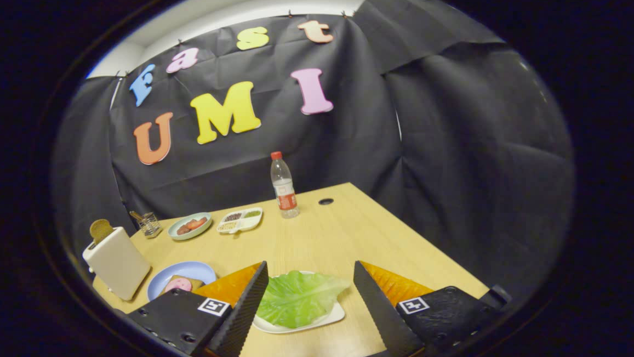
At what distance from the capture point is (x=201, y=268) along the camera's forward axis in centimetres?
28.4

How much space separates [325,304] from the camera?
18.2 cm

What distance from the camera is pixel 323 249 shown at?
0.350m

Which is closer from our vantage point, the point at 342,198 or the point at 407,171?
the point at 342,198

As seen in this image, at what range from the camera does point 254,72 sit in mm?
740

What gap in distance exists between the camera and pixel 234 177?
0.832 metres

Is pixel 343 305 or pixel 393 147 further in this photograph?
pixel 393 147

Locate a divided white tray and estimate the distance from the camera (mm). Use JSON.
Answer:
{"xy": [240, 220], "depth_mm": 553}

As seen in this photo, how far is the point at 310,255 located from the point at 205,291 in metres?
0.290

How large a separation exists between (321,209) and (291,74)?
799mm

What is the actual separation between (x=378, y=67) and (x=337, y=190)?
0.847m

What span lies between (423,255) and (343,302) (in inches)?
6.83

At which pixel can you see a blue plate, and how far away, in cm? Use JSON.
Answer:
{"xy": [197, 271], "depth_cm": 27.9}

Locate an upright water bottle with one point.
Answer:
(284,186)

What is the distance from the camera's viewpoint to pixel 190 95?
0.681 meters

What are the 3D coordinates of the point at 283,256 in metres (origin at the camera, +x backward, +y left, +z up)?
(-0.344, 0.073, -0.195)

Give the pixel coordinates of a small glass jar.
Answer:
(150, 224)

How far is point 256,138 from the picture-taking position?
824 millimetres

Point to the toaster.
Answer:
(116, 261)

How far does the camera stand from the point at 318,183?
0.937 meters

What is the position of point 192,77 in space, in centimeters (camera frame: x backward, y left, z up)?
(-64.5, 72.6, 69.3)

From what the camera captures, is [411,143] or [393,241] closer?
[393,241]
